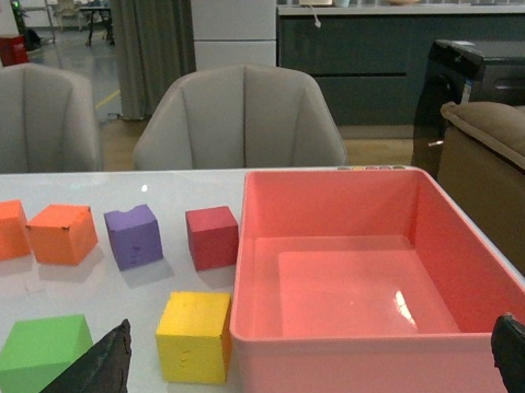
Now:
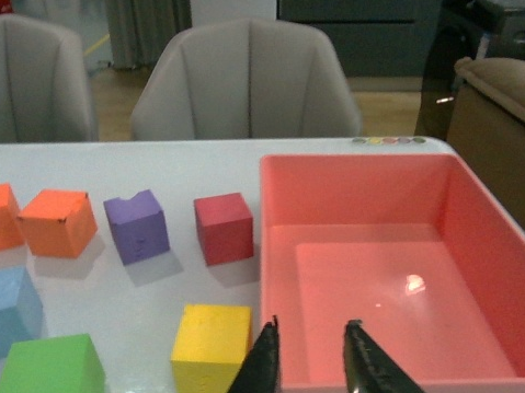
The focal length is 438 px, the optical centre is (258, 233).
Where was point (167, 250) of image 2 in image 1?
[160, 258]
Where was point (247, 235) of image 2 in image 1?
[232, 242]
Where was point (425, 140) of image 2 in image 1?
[405, 168]
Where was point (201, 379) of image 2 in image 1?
[182, 353]
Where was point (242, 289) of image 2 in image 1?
[226, 288]
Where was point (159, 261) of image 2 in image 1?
[152, 267]
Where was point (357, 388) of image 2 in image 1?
on the gripper
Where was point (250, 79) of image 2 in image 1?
[244, 117]
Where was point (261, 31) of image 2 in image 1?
[255, 74]
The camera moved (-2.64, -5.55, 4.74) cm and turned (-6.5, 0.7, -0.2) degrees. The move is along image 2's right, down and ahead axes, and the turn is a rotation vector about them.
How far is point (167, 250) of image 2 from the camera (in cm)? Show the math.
In image 1: (160, 258)
Lens distortion: small
With the camera's turn undone = (160, 258) rotated by (6.5, -0.7, 0.2) degrees = (154, 208)
Disparity in y = 208 − 250 = -42 px
Pixels from centre = 208 − 233 = -25 px
Depth = (focal length × move down − pixels from centre × move ahead) / disparity = (438 × (-5.55) − (-25) × 4.74) / (-42) = (-2430.9 − (-118.5)) / (-42) = -2312.4 / (-42) = 55.1 cm
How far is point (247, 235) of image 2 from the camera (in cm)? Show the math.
In image 1: (232, 242)
Lens distortion: small
With the camera's turn undone = (232, 242) rotated by (6.5, -0.7, 0.2) degrees = (227, 192)
Disparity in y = 192 − 235 = -43 px
Pixels from centre = 192 − 233 = -41 px
Depth = (focal length × move down − pixels from centre × move ahead) / disparity = (438 × (-5.55) − (-41) × 4.74) / (-43) = (-2430.9 − (-194.34)) / (-43) = -2236.56 / (-43) = 52.0 cm
